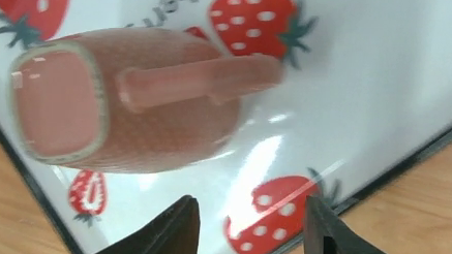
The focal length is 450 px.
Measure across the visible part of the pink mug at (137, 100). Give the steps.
Physical size ≈ 11.4 cm
Endpoints: (11, 100), (239, 100)
Size in pixels = 239 − 11 = 228 px
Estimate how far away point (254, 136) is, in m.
0.266
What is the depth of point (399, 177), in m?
0.244
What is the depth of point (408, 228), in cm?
24.6
